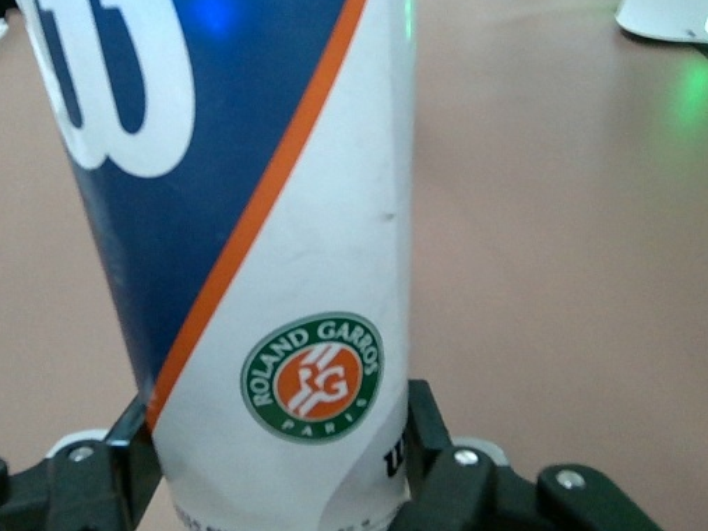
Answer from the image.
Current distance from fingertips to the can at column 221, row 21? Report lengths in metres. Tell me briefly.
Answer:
Right now, the can at column 221, row 21 is 0.128 metres from the gripper tips.
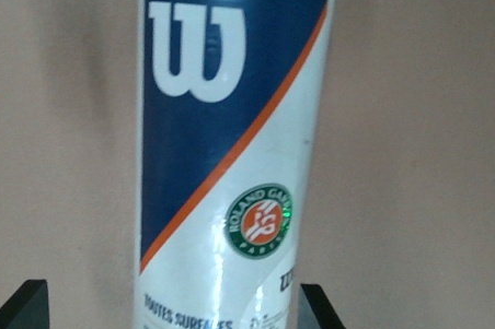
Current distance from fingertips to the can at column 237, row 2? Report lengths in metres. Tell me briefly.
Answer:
Right now, the can at column 237, row 2 is 0.114 metres from the gripper tips.
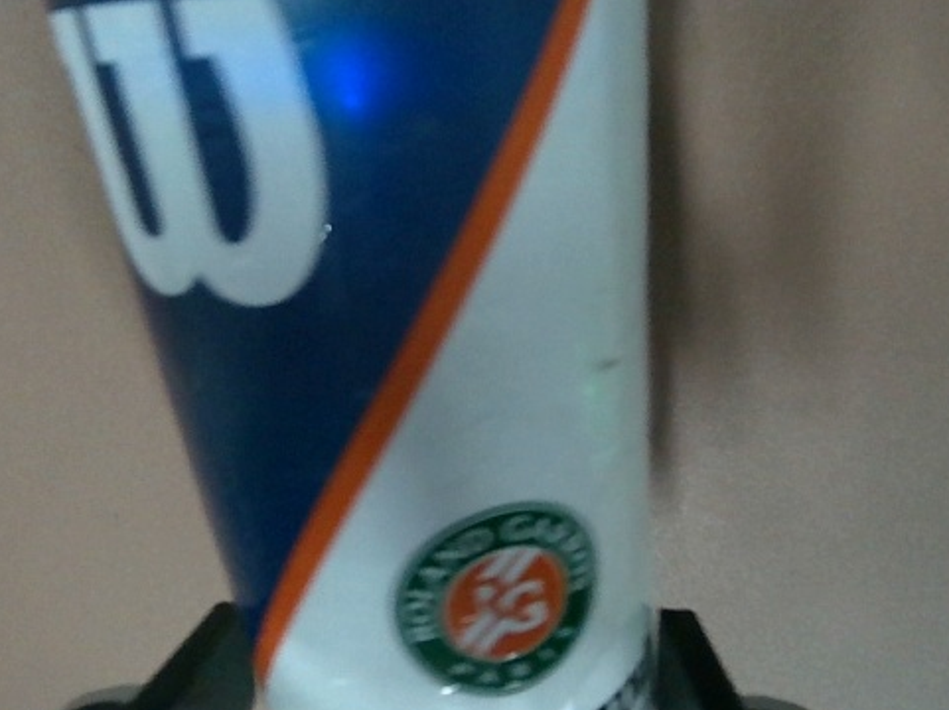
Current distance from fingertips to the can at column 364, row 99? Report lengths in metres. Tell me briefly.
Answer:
Right now, the can at column 364, row 99 is 0.128 metres from the gripper tips.
